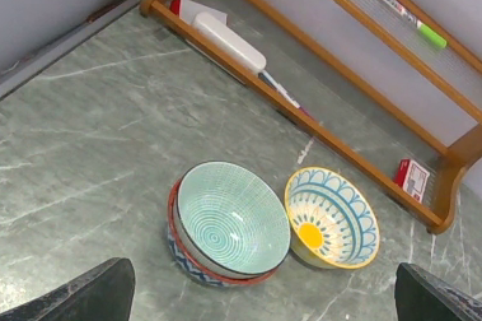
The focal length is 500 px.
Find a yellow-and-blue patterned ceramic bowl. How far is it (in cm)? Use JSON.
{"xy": [335, 223], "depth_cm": 57.5}
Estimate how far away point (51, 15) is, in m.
0.503
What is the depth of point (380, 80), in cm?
76.5
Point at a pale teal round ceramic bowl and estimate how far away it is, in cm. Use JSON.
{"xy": [233, 217], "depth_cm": 46.2}
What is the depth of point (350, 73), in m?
0.762
